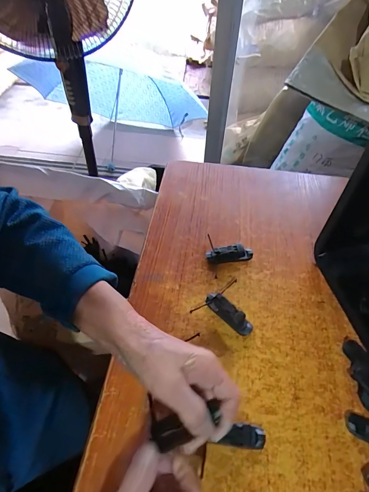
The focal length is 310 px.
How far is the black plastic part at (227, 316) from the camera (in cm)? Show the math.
Opposite edges: (208, 294), (251, 332)
Actual size ≈ 7.8 cm
Size in pixels = sqrt((251 - 208)^2 + (332 - 294)^2) = 57 px
Depth = focal length * actual size / size in pixels = 310 * 7.8 / 57 = 42.4 cm
